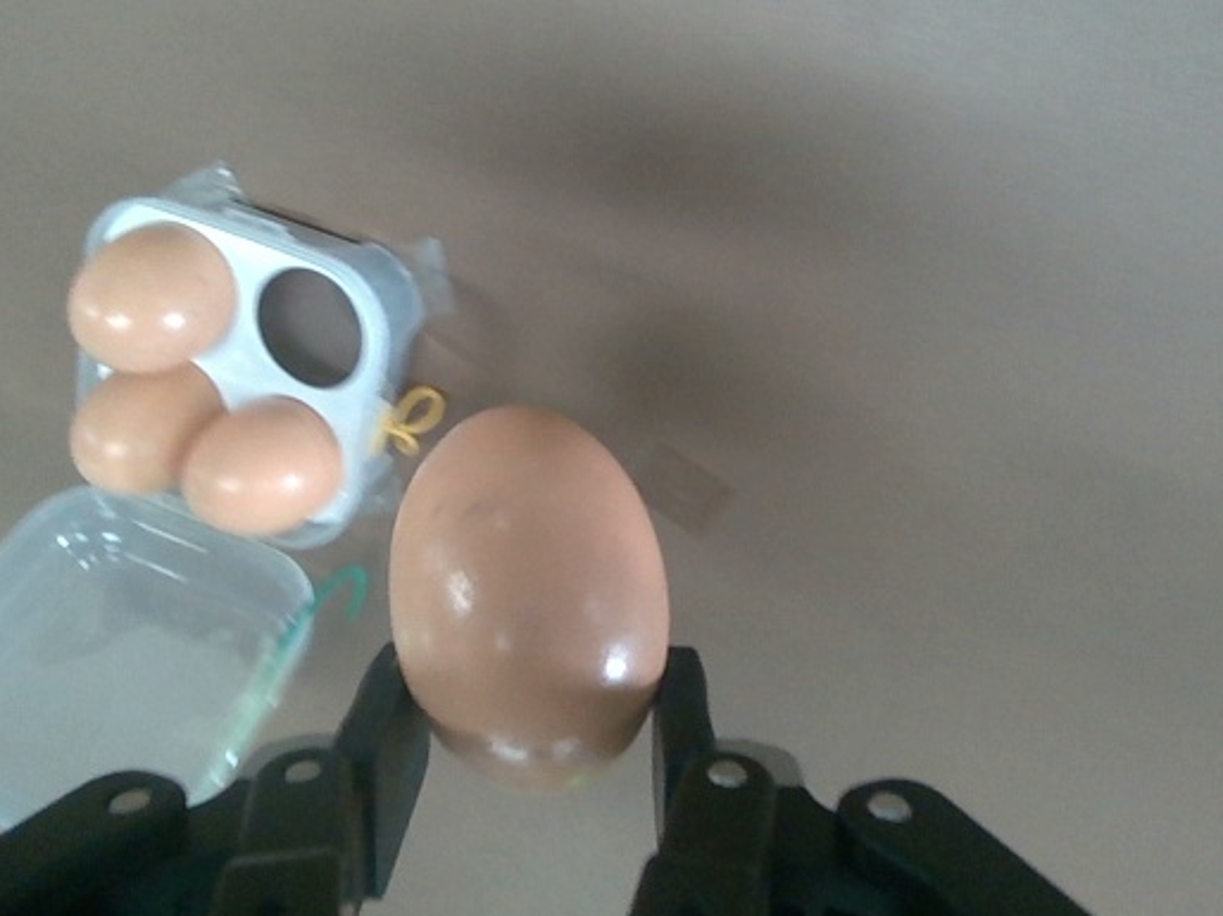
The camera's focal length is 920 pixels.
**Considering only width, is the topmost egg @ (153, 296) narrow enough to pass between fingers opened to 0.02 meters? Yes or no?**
No

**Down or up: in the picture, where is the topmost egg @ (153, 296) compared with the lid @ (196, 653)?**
Up

